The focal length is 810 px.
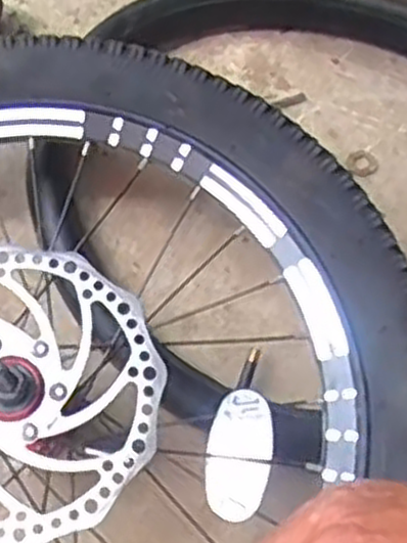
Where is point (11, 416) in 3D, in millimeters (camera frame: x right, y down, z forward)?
(-96, 73, 399)

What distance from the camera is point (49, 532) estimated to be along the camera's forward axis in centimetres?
38.1

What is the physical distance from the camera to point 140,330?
0.416 metres

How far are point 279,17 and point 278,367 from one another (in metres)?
0.310

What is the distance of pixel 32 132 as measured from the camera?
49.3 centimetres

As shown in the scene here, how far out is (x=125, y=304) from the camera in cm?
42.0

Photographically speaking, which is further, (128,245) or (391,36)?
(391,36)

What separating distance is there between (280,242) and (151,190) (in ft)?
0.433

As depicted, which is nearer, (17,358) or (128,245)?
(17,358)

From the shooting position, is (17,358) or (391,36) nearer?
(17,358)

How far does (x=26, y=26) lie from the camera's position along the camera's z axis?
2.155 ft

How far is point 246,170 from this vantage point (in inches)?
18.90

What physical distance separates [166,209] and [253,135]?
115mm

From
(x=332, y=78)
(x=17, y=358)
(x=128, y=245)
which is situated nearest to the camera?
(x=17, y=358)

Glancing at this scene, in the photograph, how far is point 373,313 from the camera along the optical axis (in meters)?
0.448

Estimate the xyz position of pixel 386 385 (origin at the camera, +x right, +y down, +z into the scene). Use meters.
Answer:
(0.093, 0.058, 0.435)

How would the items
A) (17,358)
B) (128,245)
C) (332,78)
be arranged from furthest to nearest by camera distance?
1. (332,78)
2. (128,245)
3. (17,358)

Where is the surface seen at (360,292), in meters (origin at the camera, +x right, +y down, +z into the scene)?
(0.084, 0.011, 0.454)

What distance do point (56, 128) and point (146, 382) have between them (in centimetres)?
17.9

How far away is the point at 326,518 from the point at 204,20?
445mm

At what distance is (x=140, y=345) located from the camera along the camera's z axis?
1.356ft

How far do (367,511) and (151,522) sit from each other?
0.185 metres

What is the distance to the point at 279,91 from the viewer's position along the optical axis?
683 millimetres
